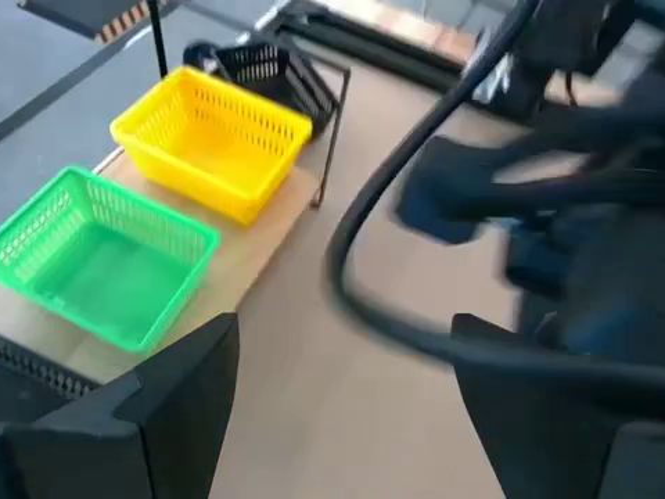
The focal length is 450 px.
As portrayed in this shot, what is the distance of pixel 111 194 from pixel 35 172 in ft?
4.420

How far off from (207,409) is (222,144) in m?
0.428

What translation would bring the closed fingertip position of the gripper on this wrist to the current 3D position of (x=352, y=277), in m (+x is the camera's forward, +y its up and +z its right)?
(0.358, -0.009, 0.016)

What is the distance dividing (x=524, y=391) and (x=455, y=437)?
35.6 centimetres

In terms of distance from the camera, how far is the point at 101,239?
15.42 inches

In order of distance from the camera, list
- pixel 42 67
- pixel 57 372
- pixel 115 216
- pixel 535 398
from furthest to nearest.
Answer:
pixel 42 67, pixel 115 216, pixel 57 372, pixel 535 398

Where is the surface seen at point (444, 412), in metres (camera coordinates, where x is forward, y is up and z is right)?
(0.408, -0.147, 0.099)

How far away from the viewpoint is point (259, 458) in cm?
36.3

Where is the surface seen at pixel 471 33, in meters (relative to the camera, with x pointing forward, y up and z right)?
(0.743, 0.350, 0.225)

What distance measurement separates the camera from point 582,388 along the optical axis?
0.228 feet

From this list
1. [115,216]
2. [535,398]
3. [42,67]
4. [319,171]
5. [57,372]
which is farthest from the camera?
[42,67]

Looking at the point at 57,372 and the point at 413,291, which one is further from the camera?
the point at 413,291

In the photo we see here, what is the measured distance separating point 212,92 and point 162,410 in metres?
0.430

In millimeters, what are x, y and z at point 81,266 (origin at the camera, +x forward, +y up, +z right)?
(374, -15, -218)

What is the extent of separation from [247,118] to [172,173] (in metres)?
0.100

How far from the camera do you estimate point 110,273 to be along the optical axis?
1.236 ft

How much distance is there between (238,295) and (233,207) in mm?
79

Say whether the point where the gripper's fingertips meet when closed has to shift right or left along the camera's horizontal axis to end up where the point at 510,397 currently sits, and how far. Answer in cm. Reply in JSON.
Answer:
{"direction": "right", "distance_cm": 2.9}

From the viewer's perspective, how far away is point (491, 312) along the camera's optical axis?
47.1 cm

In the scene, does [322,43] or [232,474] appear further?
[322,43]

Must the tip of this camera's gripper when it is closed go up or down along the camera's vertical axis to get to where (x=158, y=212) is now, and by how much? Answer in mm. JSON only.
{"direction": "up", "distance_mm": 50}

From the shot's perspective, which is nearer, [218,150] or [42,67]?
[218,150]

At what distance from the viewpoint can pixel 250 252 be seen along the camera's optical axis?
418mm

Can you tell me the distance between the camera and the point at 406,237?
1.661 feet

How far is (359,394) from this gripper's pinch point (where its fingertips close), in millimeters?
315

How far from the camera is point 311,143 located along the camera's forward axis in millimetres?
566

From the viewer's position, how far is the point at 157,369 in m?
0.073
